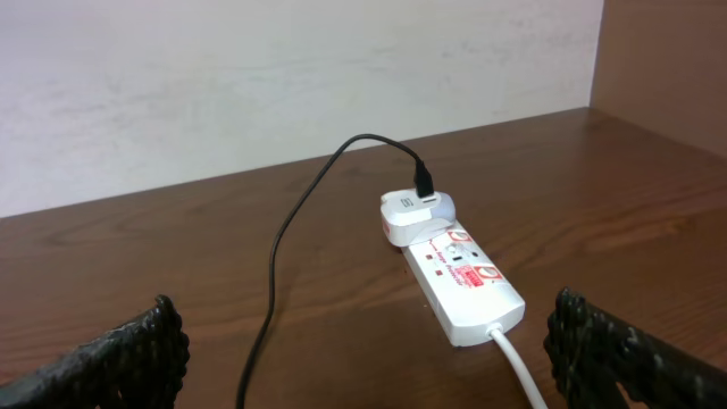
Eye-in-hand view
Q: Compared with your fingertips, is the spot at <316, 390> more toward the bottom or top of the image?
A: bottom
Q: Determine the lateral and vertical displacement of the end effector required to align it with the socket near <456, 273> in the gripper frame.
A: right 7.9 centimeters, down 11.1 centimeters
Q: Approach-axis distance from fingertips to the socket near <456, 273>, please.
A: about 18.5 centimeters
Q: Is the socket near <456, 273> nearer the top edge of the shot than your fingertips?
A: yes
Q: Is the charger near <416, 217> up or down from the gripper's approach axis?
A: down
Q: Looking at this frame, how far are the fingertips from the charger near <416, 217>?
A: about 25.3 centimeters
